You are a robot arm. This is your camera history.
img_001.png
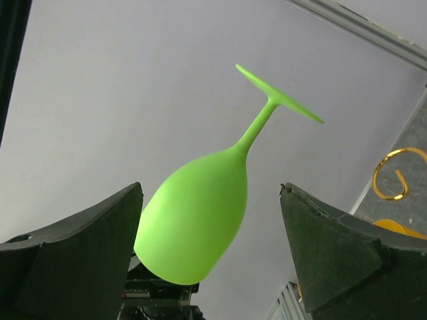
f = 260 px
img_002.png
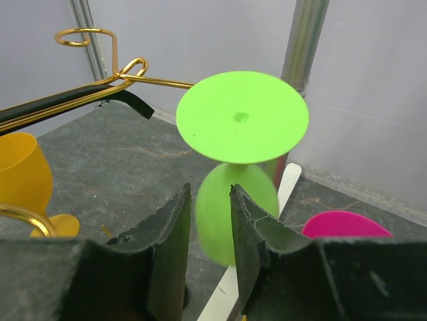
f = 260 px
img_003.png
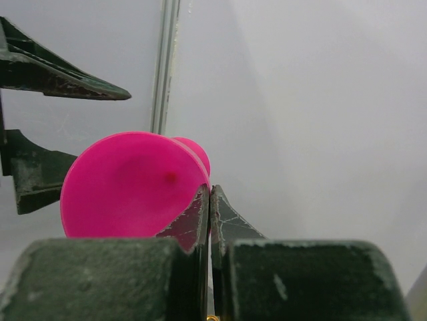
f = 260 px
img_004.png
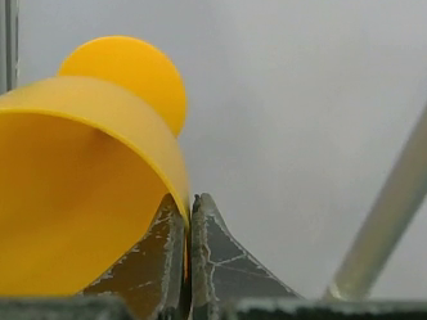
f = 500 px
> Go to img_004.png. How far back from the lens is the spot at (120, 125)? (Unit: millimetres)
124 mm
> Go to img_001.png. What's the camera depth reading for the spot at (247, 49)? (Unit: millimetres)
634 mm
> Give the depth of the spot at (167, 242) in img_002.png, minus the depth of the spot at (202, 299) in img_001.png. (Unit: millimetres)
-772 mm
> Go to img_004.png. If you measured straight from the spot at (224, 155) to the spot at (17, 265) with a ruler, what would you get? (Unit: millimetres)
428 mm
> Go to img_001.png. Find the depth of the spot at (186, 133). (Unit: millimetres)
688 mm
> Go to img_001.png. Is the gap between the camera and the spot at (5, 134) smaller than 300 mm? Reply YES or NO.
NO
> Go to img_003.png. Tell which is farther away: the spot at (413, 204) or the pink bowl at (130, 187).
the spot at (413, 204)
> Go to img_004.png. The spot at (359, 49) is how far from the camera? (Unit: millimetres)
444 mm
